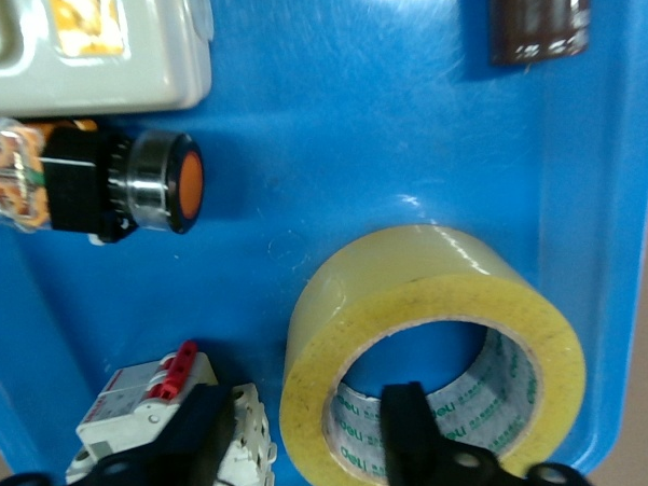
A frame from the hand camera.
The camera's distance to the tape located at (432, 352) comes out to 0.199 m.
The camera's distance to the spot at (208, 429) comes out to 0.119 m.
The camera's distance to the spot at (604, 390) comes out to 0.174 m.
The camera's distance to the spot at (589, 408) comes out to 0.180 m.
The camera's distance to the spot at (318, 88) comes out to 0.152 m.
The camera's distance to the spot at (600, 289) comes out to 0.158 m.
